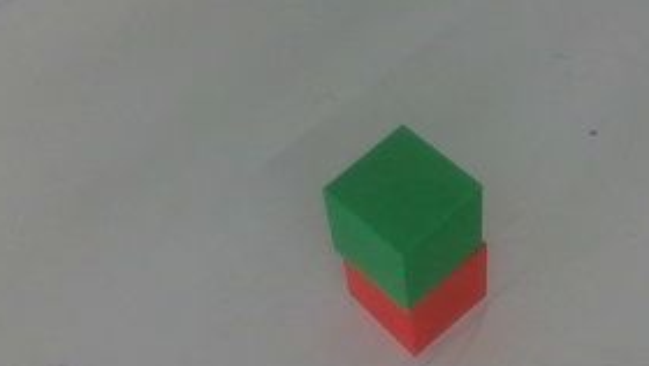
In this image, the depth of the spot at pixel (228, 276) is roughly 569 mm.
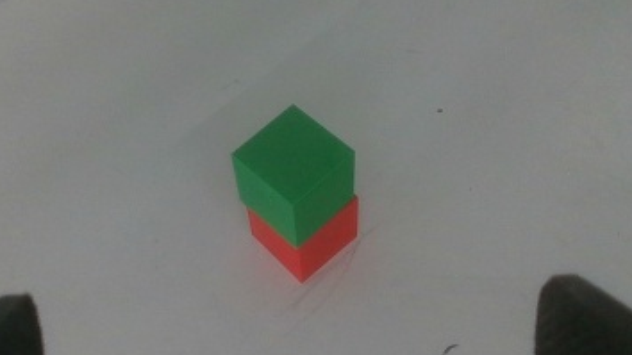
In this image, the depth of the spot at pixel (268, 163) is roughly 452 mm.
